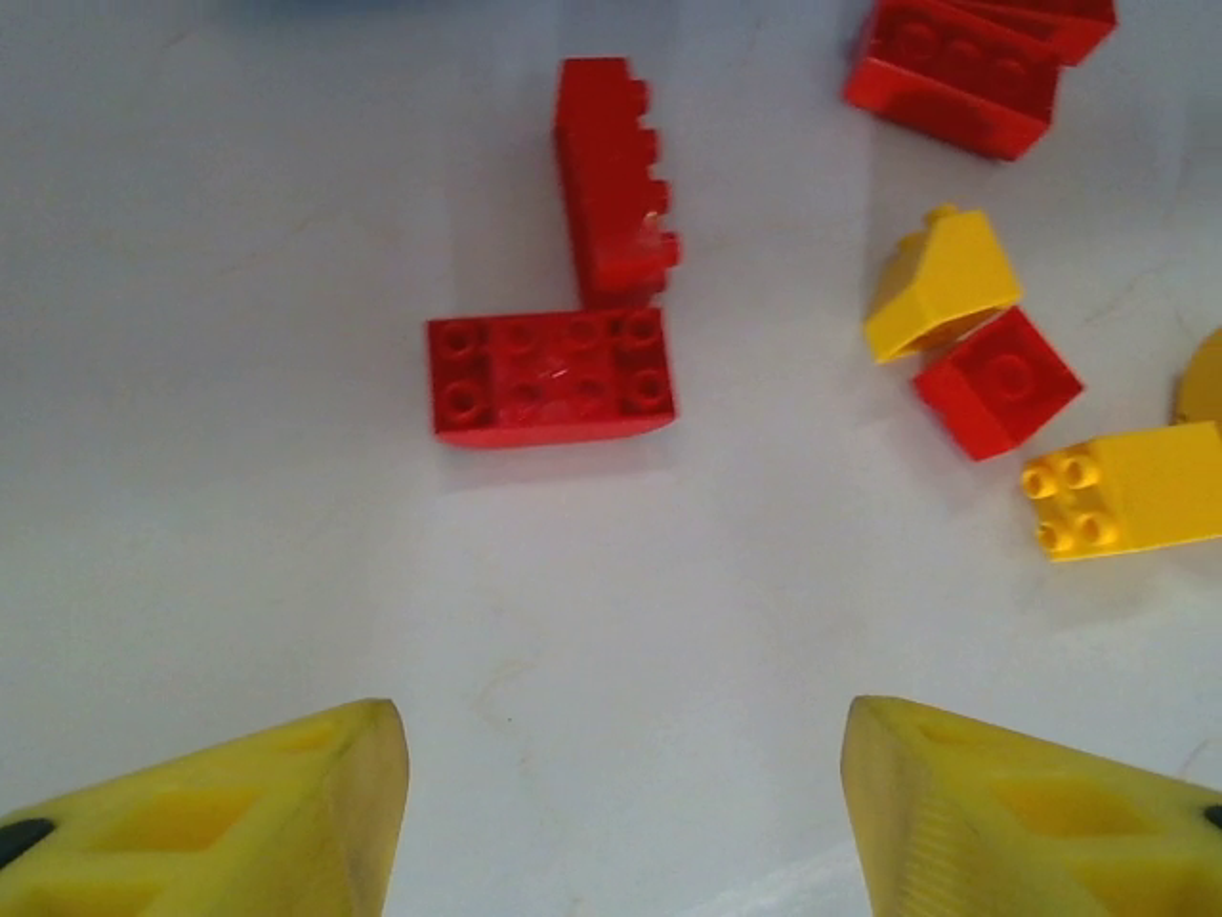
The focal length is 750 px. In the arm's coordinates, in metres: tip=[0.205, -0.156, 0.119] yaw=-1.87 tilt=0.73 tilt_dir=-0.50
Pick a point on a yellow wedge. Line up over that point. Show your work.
Yellow wedge: pixel (940, 283)
Where the gripper would land: (552, 698)
Error right in the image ≈ 0.102 m
Error up in the image ≈ 0.107 m
Image right, in the arm's axes = (cos(yaw), sin(yaw)) = (cos(-1.87), sin(-1.87)) = (-0.295, -0.956)
Image up, in the arm's axes = (-sin(yaw), cos(yaw)) = (0.956, -0.295)
Move = error right · image right + error up · image up = 0.102 · (-0.295, -0.956) + 0.107 · (0.956, -0.295) = (0.072, -0.129) m
New position = tip + move = (0.205, -0.156) + (0.072, -0.129) = (0.277, -0.285) m
Distance to move = √(0.072² + (-0.129)²) = 0.148 m
Lined up before moving (within 0.02 m)? 0.148 ≥ 0.02, so no
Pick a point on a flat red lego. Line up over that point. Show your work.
Flat red lego: pixel (550, 377)
Where the gripper would land: (552, 698)
Error right in the image ≈ -0.002 m
Error up in the image ≈ 0.079 m
Image right, in the arm's axes = (cos(yaw), sin(yaw)) = (cos(-1.87), sin(-1.87)) = (-0.295, -0.956)
Image up, in the arm's axes = (-sin(yaw), cos(yaw)) = (0.956, -0.295)
Move = error right · image right + error up · image up = -0.002 · (-0.295, -0.956) + 0.079 · (0.956, -0.295) = (0.076, -0.021) m
New position = tip + move = (0.205, -0.156) + (0.076, -0.021) = (0.281, -0.177) m
Distance to move = √(0.076² + (-0.021)²) = 0.079 m
Lined up before moving (within 0.02 m)? 0.079 ≥ 0.02, so no
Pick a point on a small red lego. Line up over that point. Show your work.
Small red lego: pixel (997, 383)
Where the gripper would land: (552, 698)
Error right in the image ≈ 0.122 m
Error up in the image ≈ 0.083 m
Image right, in the arm's axes = (cos(yaw), sin(yaw)) = (cos(-1.87), sin(-1.87)) = (-0.295, -0.956)
Image up, in the arm's axes = (-sin(yaw), cos(yaw)) = (0.956, -0.295)
Move = error right · image right + error up · image up = 0.122 · (-0.295, -0.956) + 0.083 · (0.956, -0.295) = (0.043, -0.141) m
New position = tip + move = (0.205, -0.156) + (0.043, -0.141) = (0.248, -0.297) m
Distance to move = √(0.043² + (-0.141)²) = 0.147 m
Lined up before moving (within 0.02 m)? 0.147 ≥ 0.02, so no
